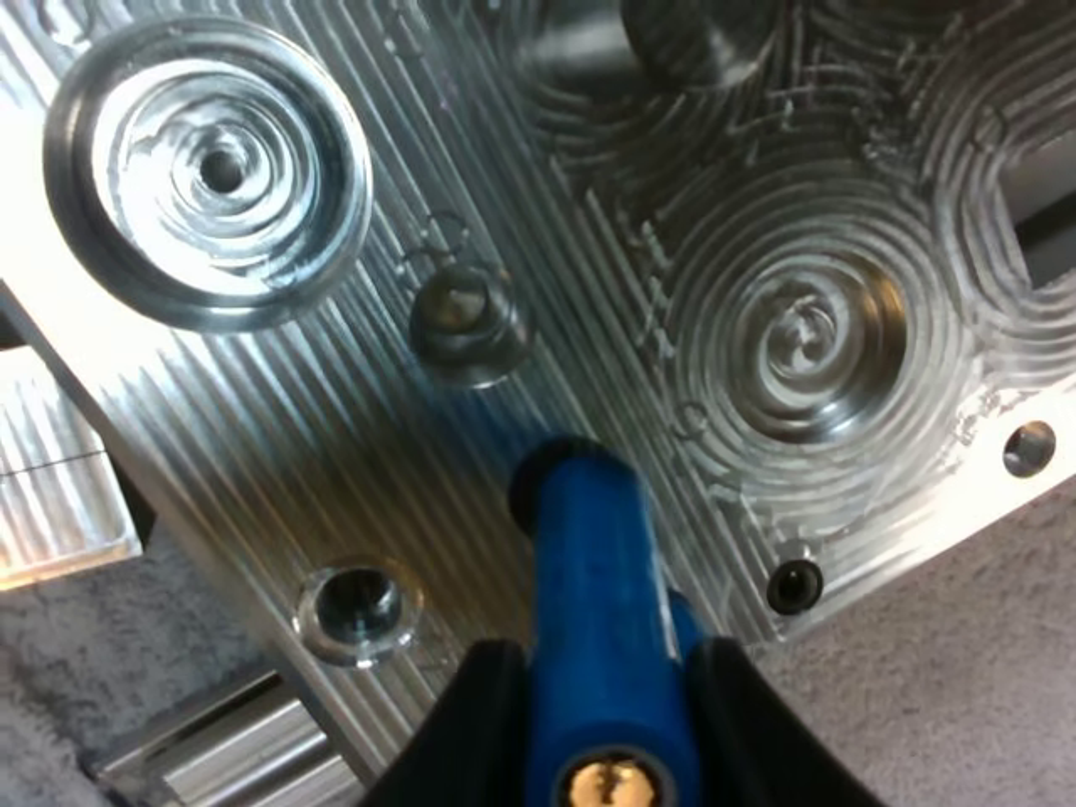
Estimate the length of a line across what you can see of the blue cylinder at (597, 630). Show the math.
Real size ≈ 1.4 cm
Endpoints: (535, 630), (671, 630)
Size in pixels = 671 - 535 = 136 px
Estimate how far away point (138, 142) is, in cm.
13.4
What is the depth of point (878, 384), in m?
0.167
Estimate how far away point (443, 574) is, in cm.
15.9
